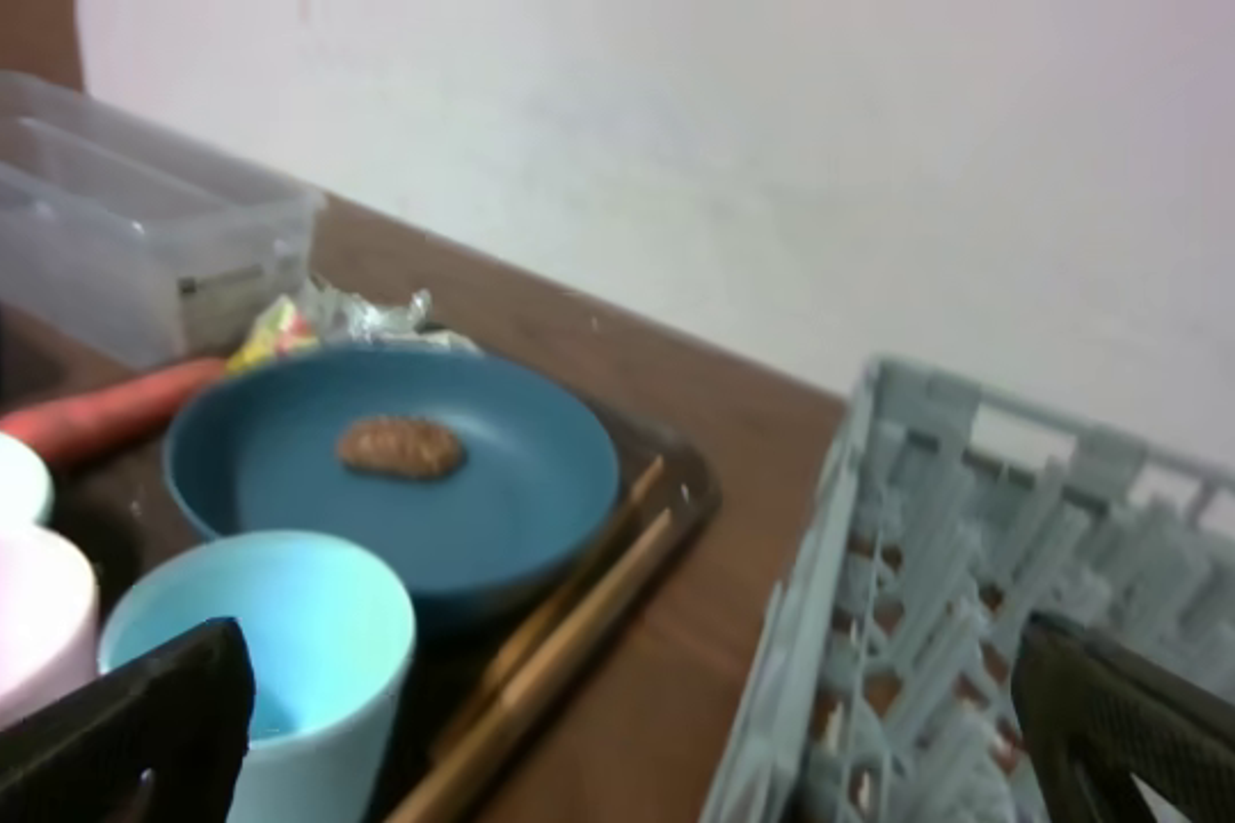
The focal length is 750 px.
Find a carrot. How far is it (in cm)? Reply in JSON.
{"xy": [78, 426], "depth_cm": 34.5}
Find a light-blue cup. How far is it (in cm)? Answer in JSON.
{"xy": [312, 593], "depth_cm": 23.5}
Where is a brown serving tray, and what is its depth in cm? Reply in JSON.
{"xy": [120, 515], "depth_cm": 33.5}
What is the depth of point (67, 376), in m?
0.416
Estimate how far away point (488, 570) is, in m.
0.354
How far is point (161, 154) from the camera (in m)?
0.529
